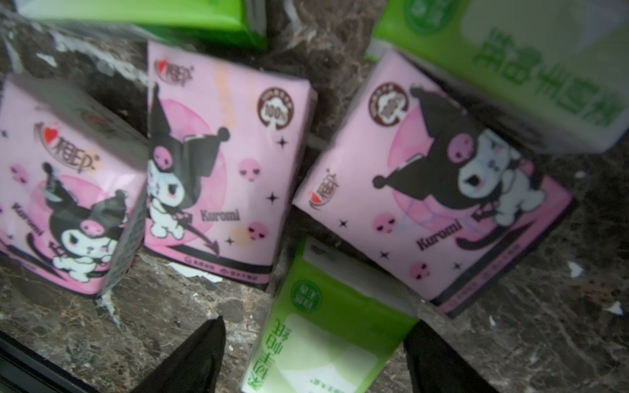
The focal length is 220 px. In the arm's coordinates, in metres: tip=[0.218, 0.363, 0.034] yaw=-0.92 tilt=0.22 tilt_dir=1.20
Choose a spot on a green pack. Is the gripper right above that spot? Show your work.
Green pack: at (323, 339)
Where the gripper would land: (312, 326)
Offset right in the image ≈ 0.005 m
Offset up in the image ≈ 0.002 m
Image right, in the arm's axes = (cos(yaw), sin(yaw)) = (cos(-0.92), sin(-0.92)) = (0.606, -0.796)
Image up, in the arm's axes = (-sin(yaw), cos(yaw)) = (0.796, 0.606)
Move = offset right · image right + offset up · image up = 0.005 · (0.606, -0.796) + 0.002 · (0.796, 0.606) = (0.005, -0.003) m
Goal = tip + move = (0.218, 0.363) + (0.005, -0.003) = (0.223, 0.360) m
Length of the move = √(0.005² + (-0.003)²) = 0.006 m
Lined up (within 0.02 m)? 0.006 < 0.02, so yes
